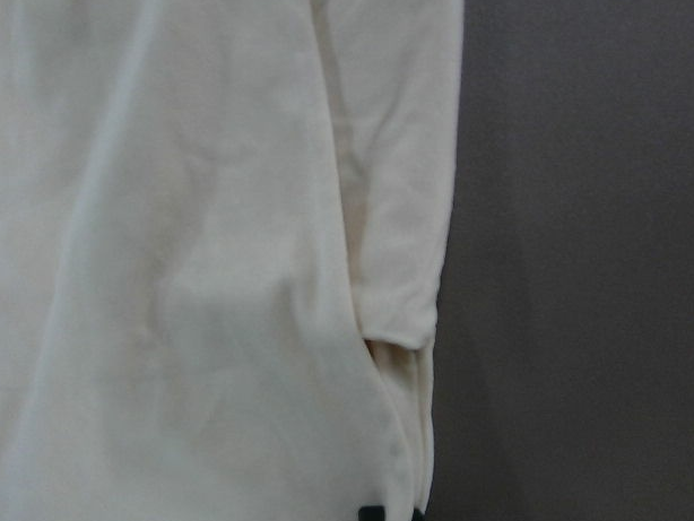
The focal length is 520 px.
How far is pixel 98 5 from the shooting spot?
167 mm

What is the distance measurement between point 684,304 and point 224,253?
0.430 ft

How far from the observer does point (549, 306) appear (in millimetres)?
146

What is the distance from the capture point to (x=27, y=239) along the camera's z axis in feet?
0.576

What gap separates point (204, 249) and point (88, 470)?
0.273 feet

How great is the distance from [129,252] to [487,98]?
0.118 m

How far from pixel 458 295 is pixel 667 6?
0.311 ft

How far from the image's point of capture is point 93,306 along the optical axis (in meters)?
0.169

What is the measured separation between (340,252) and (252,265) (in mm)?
28

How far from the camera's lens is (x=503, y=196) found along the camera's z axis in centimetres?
14.8

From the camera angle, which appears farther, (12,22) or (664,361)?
(12,22)

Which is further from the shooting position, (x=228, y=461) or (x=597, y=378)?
(x=228, y=461)

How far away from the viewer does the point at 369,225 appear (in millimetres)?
155

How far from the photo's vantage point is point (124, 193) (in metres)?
0.164

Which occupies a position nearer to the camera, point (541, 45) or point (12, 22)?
point (541, 45)

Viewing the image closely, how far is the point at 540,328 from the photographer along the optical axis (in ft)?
0.482

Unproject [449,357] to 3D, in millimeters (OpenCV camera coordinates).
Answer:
(30, 28, 152)

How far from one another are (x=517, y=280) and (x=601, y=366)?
3.2 cm

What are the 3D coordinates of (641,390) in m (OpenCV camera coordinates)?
(0.080, 0.035, 0.142)

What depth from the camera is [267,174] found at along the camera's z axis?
16.2 centimetres

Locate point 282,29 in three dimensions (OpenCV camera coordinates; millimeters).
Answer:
(-20, -69, 157)
